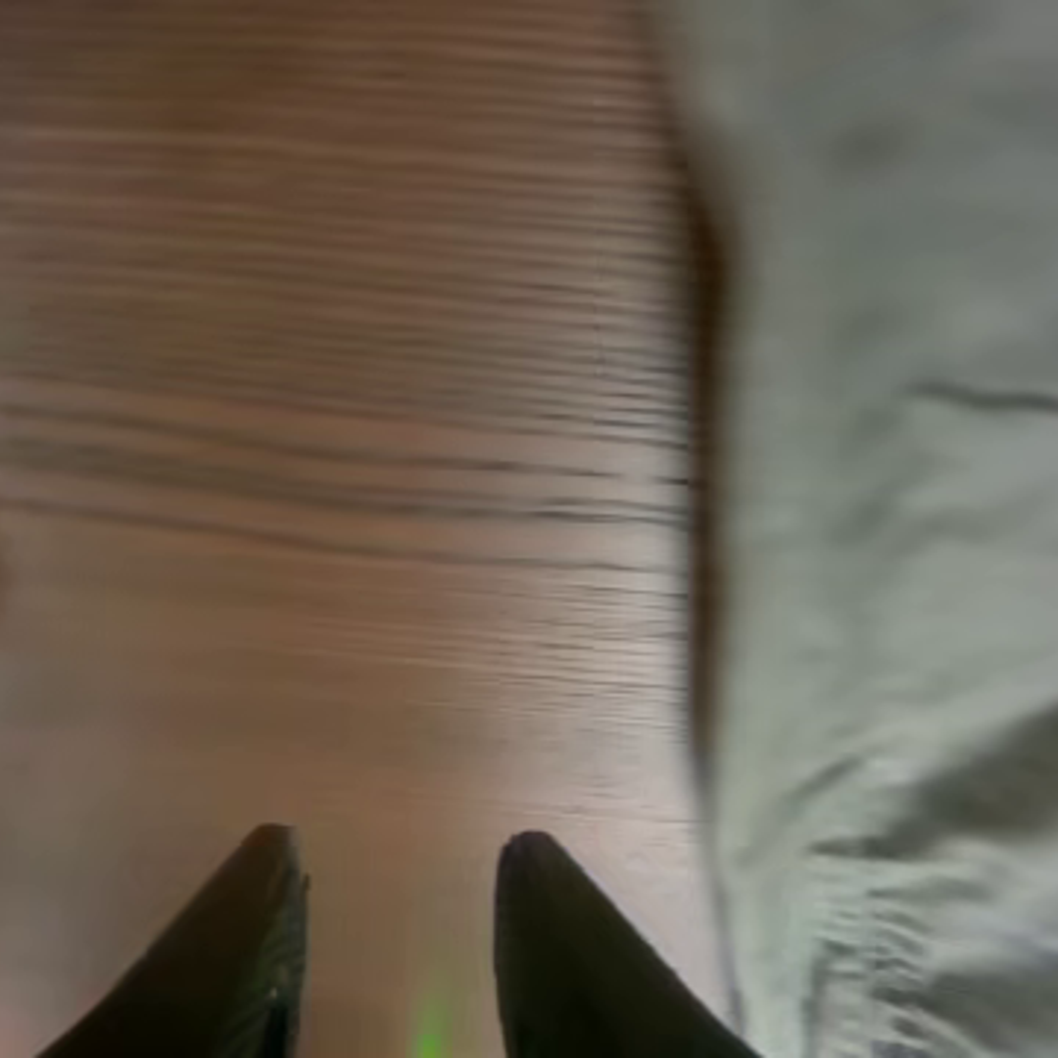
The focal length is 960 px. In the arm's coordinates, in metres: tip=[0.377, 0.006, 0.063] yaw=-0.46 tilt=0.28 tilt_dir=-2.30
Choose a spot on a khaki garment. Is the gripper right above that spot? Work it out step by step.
Khaki garment: pixel (994, 442)
Spot straight below the gripper: (434, 454)
Offset right in the image ≈ 0.077 m
Offset up in the image ≈ 0.014 m
Image right, in the arm's axes = (cos(yaw), sin(yaw)) = (cos(-0.46), sin(-0.46)) = (0.896, -0.444)
Image up, in the arm's axes = (-sin(yaw), cos(yaw)) = (0.444, 0.896)
Move = offset right × image right + offset up × image up = 0.077 × (0.896, -0.444) + 0.014 × (0.444, 0.896) = (0.075, -0.022) m
Target = tip + move = (0.377, 0.006) + (0.075, -0.022) = (0.452, -0.016) m
Length of the move = √(0.075² + (-0.022)²) = 0.078 m
Lined up (within 0.02 m)? 0.078 ≥ 0.02, so no
